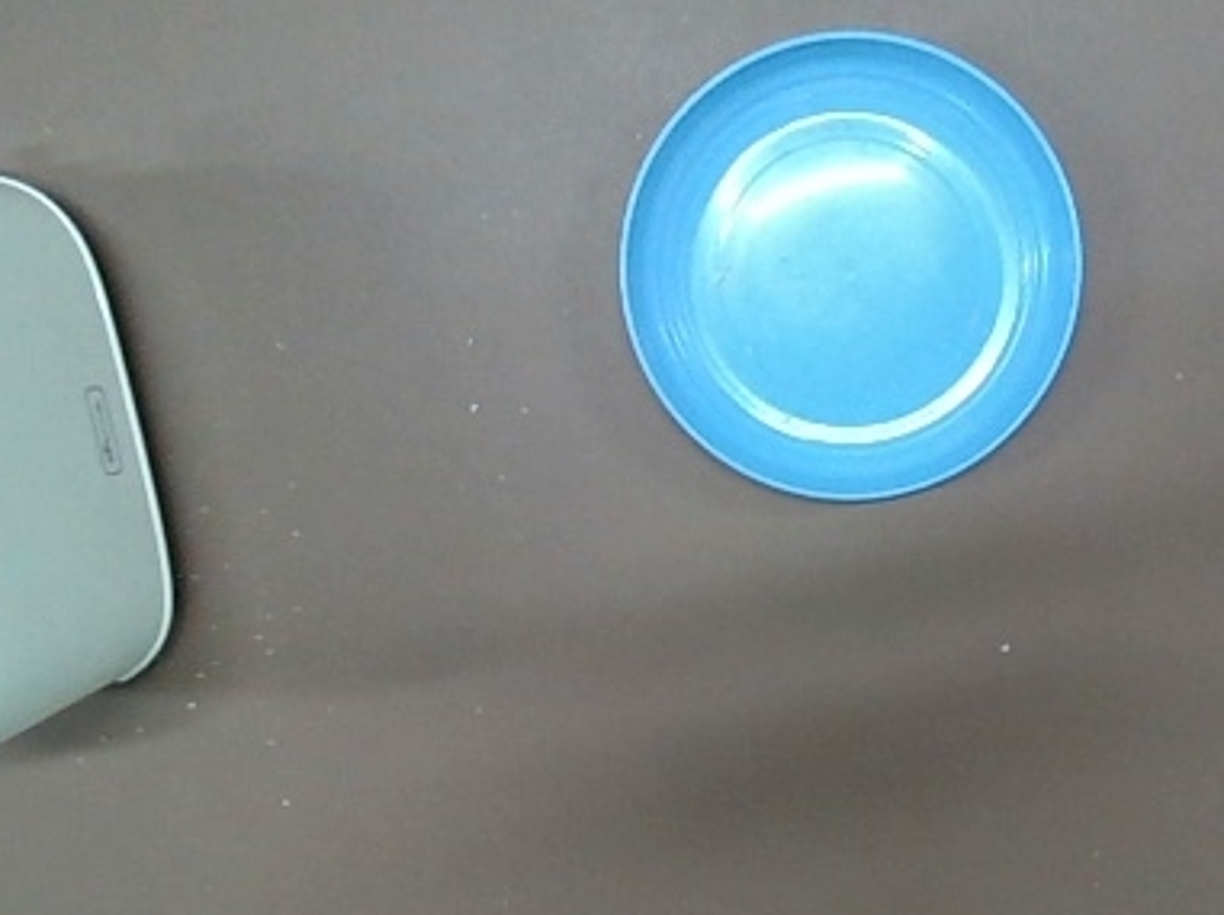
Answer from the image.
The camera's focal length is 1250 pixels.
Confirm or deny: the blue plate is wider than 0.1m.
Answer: yes
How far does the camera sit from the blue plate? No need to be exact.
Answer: 0.55m
